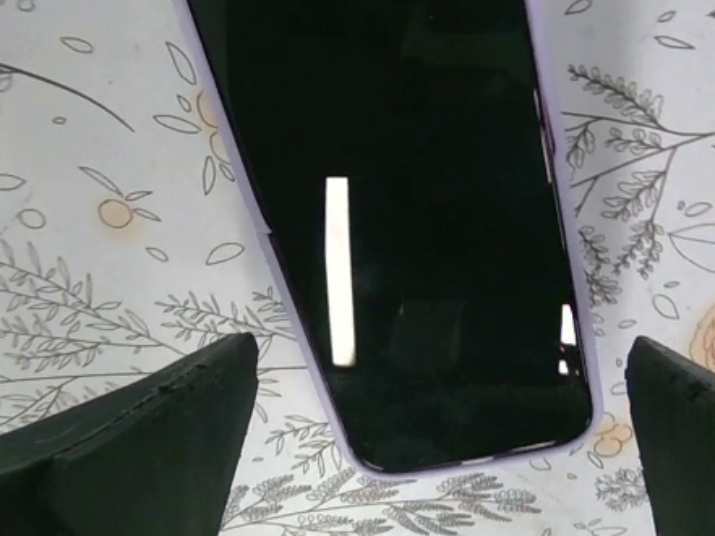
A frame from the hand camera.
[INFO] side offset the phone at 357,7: Left by 2 cm.
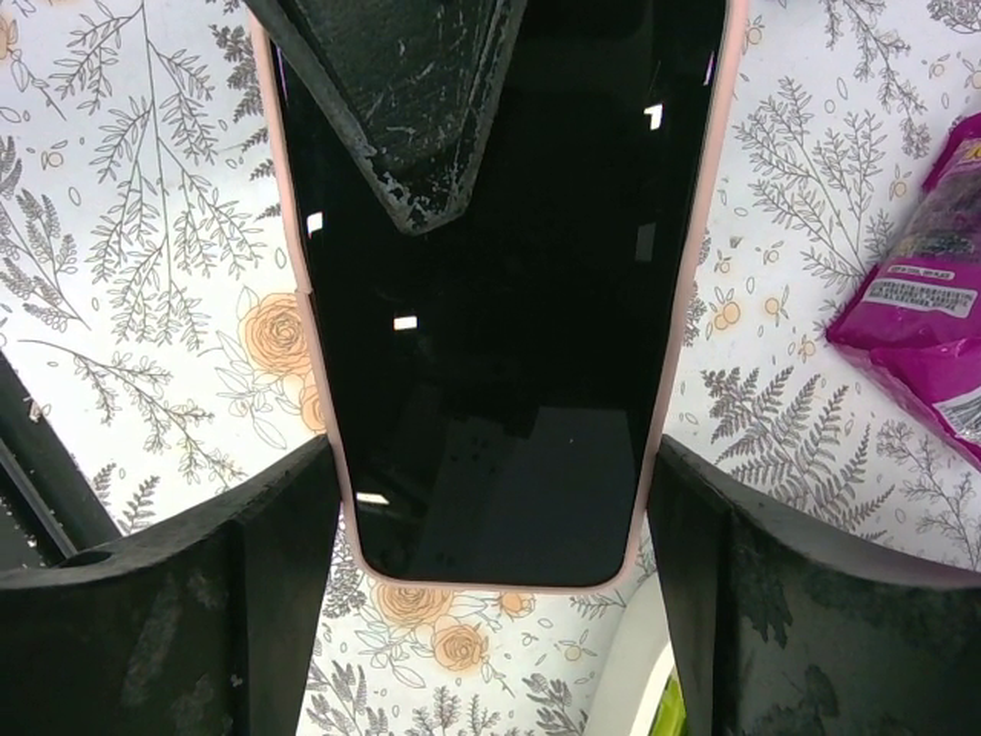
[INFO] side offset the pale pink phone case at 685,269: Right by 4 cm.
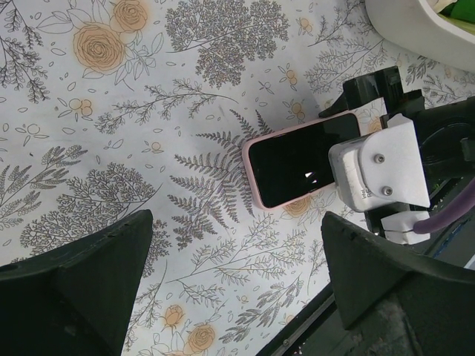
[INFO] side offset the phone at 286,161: Right by 5 cm.
